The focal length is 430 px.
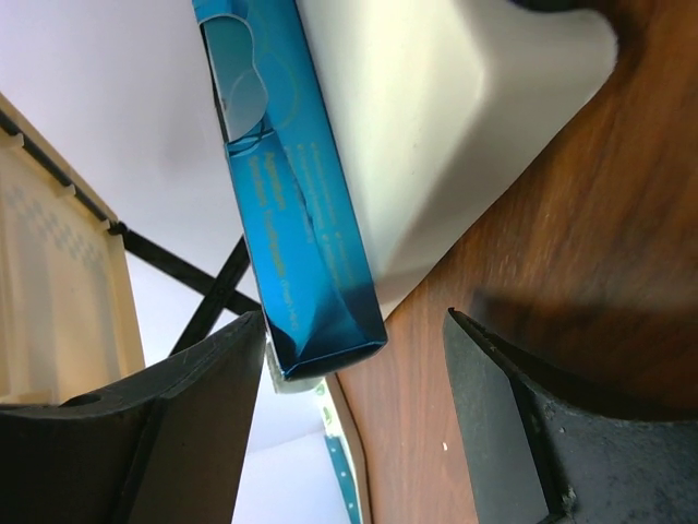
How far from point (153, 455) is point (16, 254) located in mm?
295

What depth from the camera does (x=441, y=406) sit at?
0.681 feet

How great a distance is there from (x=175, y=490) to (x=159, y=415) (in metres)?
0.02

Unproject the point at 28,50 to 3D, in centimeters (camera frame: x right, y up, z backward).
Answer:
(-32.2, 21.4, -41.6)

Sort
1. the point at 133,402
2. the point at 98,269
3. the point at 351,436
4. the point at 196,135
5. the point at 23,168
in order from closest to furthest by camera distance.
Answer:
the point at 133,402
the point at 23,168
the point at 98,269
the point at 196,135
the point at 351,436

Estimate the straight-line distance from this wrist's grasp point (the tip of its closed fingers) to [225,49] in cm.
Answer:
10.7

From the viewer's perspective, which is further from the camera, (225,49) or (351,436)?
(351,436)

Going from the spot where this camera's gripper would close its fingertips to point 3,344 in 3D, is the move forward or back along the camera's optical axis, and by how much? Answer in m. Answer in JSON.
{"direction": "forward", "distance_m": 0.093}

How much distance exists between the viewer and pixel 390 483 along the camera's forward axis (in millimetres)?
419

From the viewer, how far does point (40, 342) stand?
28.8 centimetres

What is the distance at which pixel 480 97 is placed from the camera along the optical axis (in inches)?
2.44

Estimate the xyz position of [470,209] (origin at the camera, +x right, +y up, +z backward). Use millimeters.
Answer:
(27, 14, -103)

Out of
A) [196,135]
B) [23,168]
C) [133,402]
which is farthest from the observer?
[196,135]

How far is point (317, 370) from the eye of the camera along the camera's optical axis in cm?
14.7

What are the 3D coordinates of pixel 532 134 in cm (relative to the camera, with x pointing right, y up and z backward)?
(3.1, 2.3, -7.4)

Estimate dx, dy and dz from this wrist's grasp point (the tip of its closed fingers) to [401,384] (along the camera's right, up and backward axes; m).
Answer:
(0.029, -0.055, -0.120)

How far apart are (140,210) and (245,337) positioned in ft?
1.68

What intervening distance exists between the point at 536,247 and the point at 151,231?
0.58 metres

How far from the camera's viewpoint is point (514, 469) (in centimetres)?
8.4

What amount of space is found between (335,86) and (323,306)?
69 mm

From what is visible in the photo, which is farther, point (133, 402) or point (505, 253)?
point (505, 253)

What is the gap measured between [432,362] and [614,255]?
13.0cm

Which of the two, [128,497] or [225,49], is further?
[225,49]

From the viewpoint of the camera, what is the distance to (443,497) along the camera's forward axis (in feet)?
0.81

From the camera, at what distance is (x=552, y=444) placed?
0.07 m

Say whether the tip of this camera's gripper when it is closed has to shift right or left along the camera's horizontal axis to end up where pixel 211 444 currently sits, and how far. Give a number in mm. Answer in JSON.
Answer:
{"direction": "left", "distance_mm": 32}

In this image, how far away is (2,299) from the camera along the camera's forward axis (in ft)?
0.82
